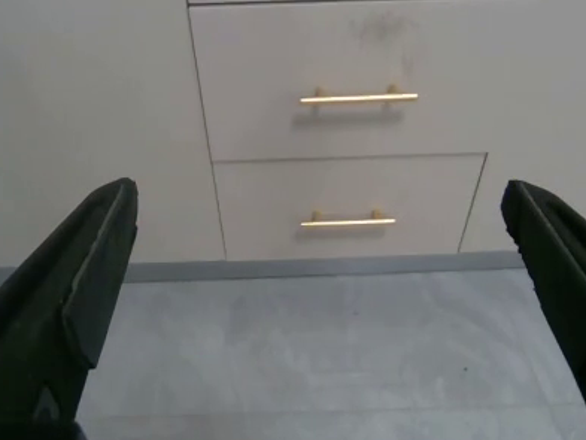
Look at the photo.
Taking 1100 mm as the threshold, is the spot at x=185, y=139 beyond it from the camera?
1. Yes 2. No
2. No
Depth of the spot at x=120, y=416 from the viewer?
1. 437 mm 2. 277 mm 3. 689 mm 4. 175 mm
3. 689 mm
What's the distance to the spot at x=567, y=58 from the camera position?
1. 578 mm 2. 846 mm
1. 578 mm
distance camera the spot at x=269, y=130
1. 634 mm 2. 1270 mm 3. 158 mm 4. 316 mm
1. 634 mm
